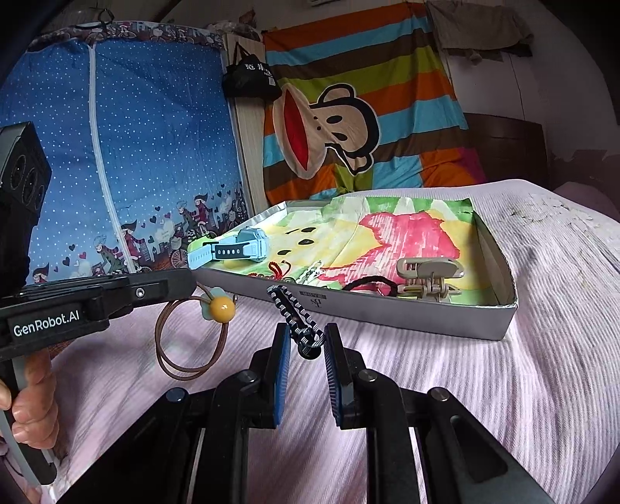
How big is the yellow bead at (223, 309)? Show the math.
True span ~ 1.7 cm
Opposite edges: (209, 309), (235, 309)
Span in pixels = 235 - 209 = 26 px
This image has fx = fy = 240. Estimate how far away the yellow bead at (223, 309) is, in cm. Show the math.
Depth = focal length * true span / span in pixels = 240 * 1.7 / 26 = 15.7 cm
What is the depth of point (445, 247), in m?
0.27
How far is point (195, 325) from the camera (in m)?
0.21
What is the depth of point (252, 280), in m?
0.22
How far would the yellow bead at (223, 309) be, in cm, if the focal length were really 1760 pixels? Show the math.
Depth = focal length * true span / span in pixels = 1760 * 1.7 / 26 = 115.1 cm
